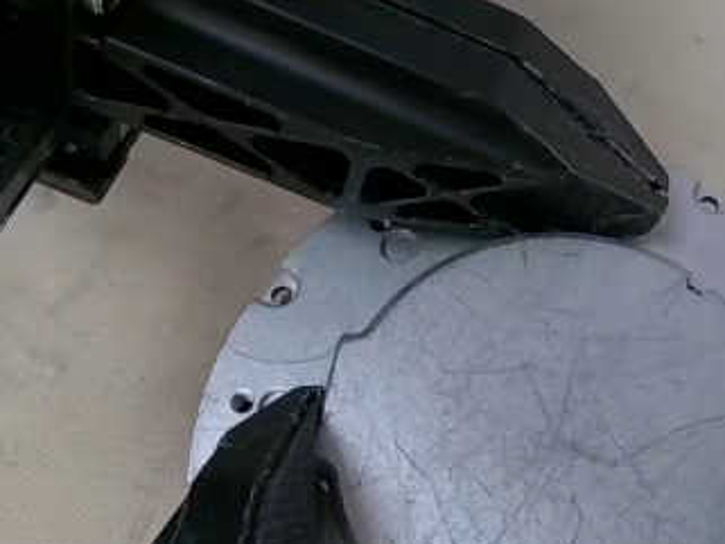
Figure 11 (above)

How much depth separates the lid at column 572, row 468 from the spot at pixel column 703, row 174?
Approx. 0.056m
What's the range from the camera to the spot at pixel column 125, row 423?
Approx. 0.145m
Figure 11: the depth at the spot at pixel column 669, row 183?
Approx. 0.111m
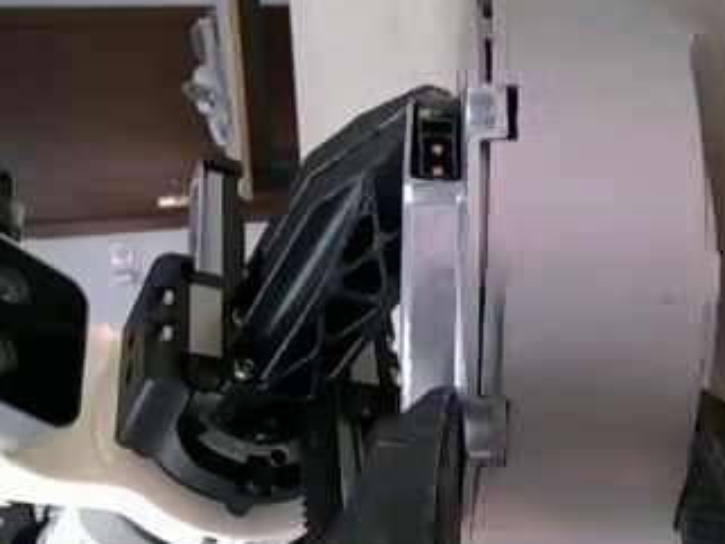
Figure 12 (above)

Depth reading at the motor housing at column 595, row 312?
Approx. 0.083m
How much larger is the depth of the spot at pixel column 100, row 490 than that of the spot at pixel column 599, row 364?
Approx. 0.105m
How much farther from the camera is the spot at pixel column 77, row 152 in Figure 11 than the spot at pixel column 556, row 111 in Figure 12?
0.027m
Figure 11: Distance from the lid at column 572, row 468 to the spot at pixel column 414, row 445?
Approx. 0.017m
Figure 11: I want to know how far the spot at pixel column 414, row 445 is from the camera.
Approx. 0.098m
